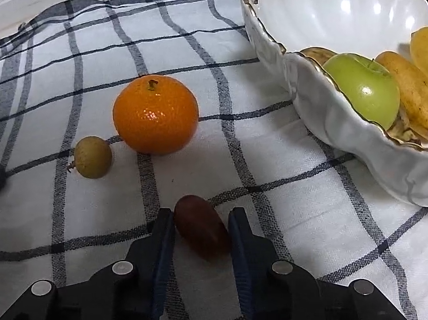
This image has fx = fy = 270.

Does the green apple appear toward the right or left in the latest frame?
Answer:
right
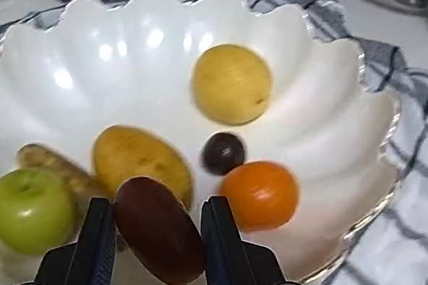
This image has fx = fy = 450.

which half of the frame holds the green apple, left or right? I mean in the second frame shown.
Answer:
left
